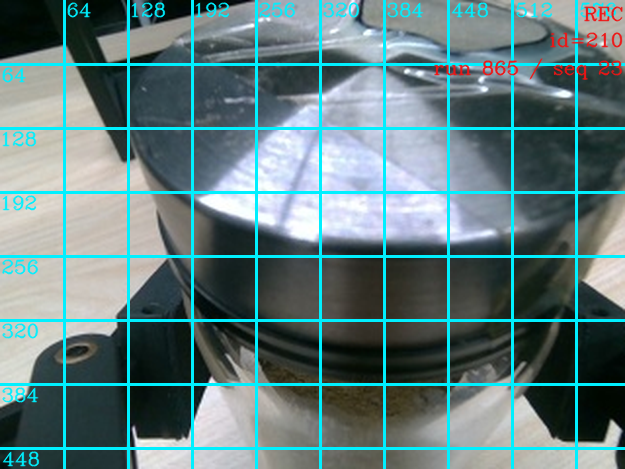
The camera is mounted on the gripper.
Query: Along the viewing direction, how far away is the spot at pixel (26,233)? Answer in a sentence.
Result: The camera is 0.244 m from the spot at pixel (26,233).
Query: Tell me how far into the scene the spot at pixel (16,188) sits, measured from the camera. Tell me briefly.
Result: Roughly 0.275 m.
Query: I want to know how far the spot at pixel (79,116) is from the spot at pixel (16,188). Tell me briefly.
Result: Straight line: 0.089 m.
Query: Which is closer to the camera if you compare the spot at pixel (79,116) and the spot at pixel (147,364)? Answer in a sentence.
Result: It looks like the spot at pixel (147,364) is nearer.
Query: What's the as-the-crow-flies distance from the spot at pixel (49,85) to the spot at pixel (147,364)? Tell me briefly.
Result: Somewhere around 0.402 m.
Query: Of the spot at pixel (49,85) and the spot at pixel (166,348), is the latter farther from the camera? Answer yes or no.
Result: no
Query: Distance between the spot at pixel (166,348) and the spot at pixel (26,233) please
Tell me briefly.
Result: Somewhere around 0.222 m.
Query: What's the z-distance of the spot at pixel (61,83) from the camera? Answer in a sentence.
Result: It's about 0.384 m away.
